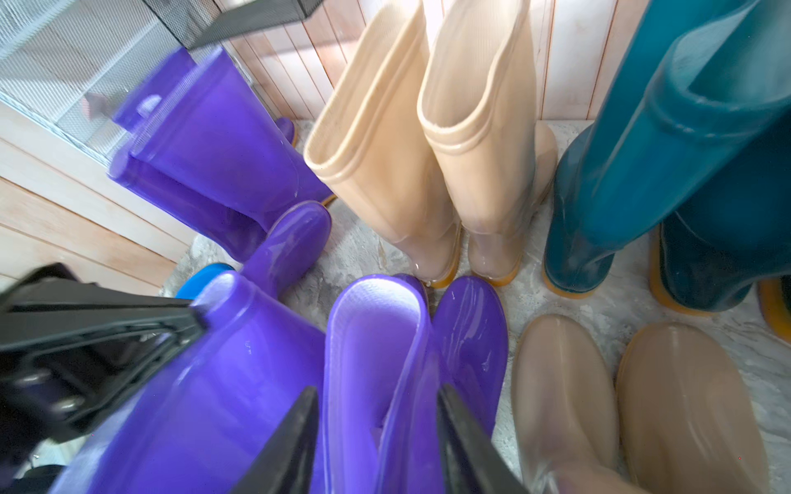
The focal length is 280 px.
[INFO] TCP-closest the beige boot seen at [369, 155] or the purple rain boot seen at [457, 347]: the beige boot
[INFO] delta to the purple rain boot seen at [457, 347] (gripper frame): right: 0.081 m, down: 0.134 m, forward: 0.154 m
